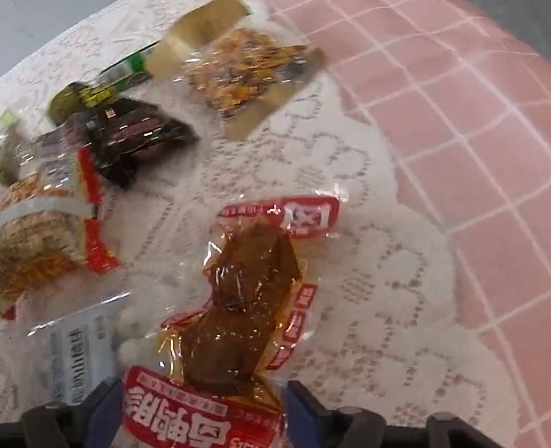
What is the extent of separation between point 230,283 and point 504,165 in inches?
6.04

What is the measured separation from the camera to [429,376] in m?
0.160

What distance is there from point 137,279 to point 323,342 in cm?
10.6

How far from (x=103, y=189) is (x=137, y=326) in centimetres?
10.4

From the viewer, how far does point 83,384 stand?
0.585 ft

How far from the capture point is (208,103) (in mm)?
271

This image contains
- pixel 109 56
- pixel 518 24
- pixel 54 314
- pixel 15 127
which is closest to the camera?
pixel 54 314

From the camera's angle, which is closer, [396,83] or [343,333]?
[343,333]

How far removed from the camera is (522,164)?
0.650ft

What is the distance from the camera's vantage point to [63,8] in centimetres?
136.4

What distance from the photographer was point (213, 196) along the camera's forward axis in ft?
0.771

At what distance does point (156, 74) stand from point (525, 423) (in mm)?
311

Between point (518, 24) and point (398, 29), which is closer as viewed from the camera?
point (398, 29)

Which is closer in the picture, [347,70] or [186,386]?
[186,386]

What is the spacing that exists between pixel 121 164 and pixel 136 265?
6.3cm

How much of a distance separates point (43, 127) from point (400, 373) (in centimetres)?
34.0

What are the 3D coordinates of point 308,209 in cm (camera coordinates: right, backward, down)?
(1.6, -20.4, -0.7)

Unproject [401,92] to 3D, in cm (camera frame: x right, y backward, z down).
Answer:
(7.8, -24.4, -8.0)

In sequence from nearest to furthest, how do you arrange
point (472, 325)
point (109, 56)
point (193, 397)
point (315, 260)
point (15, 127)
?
point (193, 397) → point (472, 325) → point (315, 260) → point (15, 127) → point (109, 56)

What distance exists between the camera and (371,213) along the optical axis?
20.7 centimetres

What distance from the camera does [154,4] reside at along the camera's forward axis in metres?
0.401

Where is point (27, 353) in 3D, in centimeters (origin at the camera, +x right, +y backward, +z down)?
(-14.4, -21.3, 7.3)

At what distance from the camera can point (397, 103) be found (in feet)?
0.786
